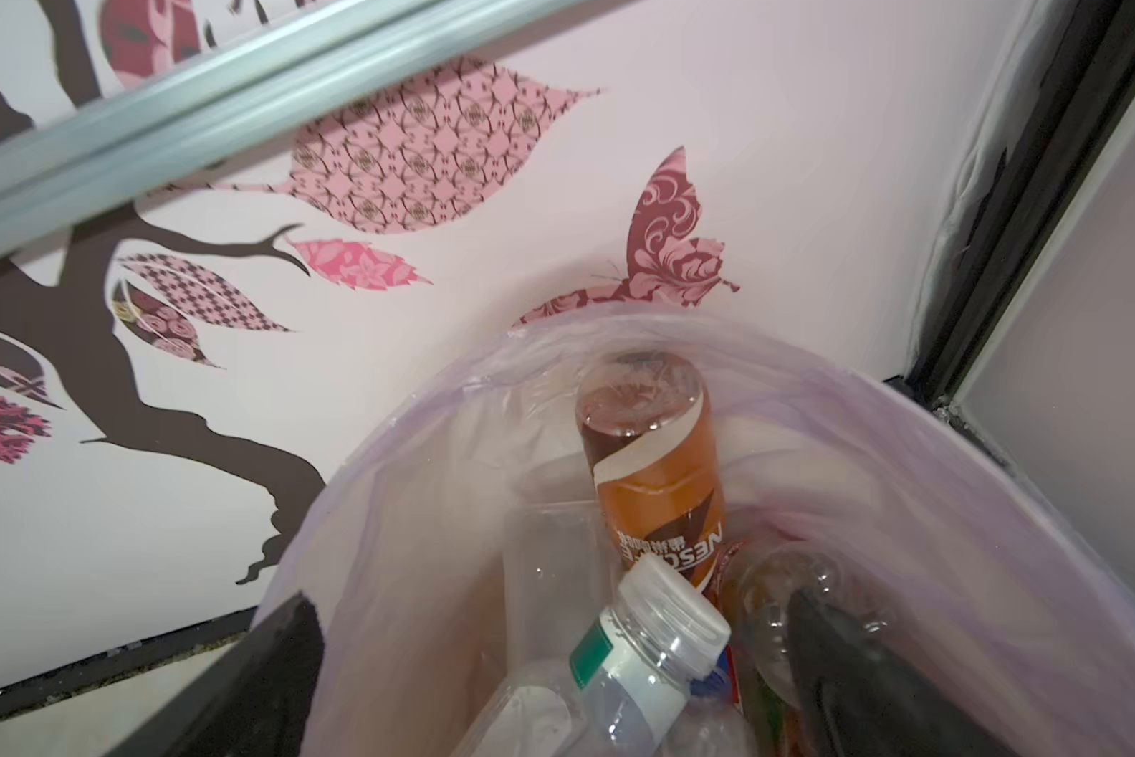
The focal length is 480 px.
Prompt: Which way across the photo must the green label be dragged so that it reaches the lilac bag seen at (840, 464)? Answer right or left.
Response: Right

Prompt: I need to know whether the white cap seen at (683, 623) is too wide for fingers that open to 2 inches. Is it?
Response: No

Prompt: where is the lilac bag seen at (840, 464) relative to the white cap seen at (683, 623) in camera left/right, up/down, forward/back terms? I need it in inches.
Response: 2.9 inches right, 1.8 inches up and 1.1 inches forward

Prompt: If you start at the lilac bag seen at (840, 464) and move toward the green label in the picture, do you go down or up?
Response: Down

